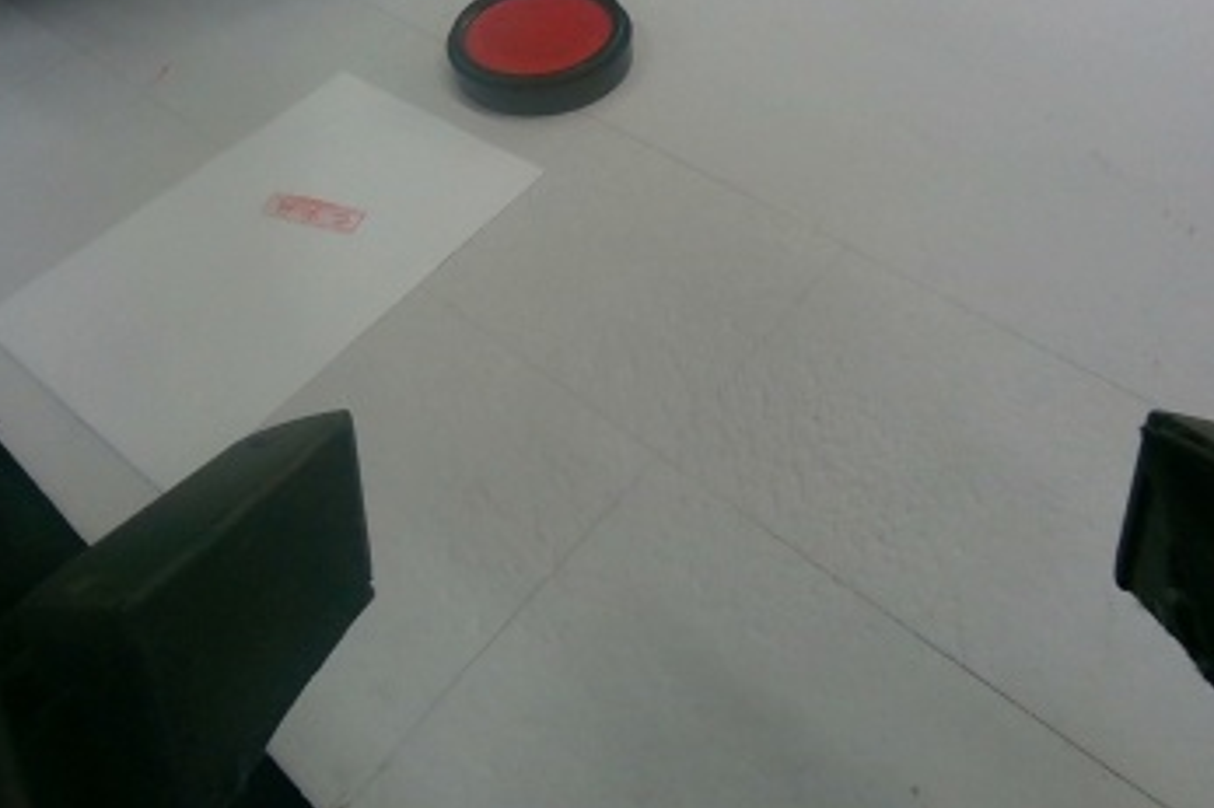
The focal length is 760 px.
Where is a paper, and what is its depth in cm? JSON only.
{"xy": [194, 313], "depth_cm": 23.0}
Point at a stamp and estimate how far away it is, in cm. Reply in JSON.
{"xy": [313, 211], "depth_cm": 25.2}
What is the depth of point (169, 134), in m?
0.276
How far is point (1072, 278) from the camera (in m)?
0.227
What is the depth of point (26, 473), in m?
0.203
